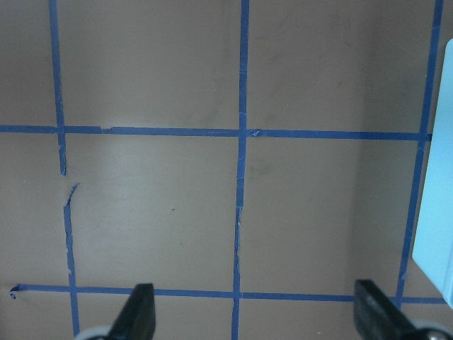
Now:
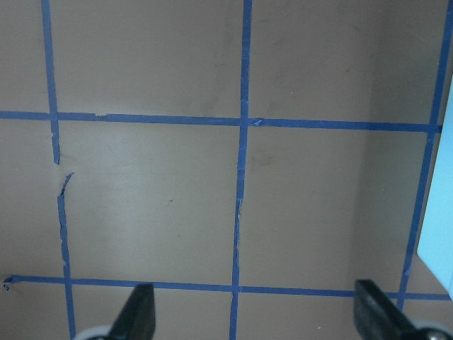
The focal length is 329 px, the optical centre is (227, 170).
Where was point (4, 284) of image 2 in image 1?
[11, 293]
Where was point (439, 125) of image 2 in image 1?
[429, 134]
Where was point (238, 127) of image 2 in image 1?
[237, 137]
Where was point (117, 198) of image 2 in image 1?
[121, 208]
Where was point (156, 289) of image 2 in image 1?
[158, 294]
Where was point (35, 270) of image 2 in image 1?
[41, 279]
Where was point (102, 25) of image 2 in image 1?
[108, 43]
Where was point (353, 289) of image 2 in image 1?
[352, 293]
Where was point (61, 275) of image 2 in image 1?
[67, 284]
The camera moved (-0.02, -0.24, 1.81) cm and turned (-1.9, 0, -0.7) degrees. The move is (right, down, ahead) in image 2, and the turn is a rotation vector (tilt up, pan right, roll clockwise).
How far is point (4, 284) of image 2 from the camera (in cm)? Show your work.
Same point in image 1: (11, 293)
Lens distortion: small
With the camera's turn undone = (11, 293) rotated by (1.9, 0, 0.7) degrees = (12, 278)
Parallax in x = 12 − 4 = 8 px, too small to triangulate
Depth ≈ 48.7 cm
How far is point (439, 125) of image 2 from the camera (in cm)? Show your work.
Same point in image 1: (429, 134)
Lens distortion: small
With the camera's turn undone = (429, 134) rotated by (1.9, 0, 0.7) degrees = (430, 125)
Parallax in x = 430 − 439 = -9 px, too small to triangulate
Depth ≈ 41.2 cm
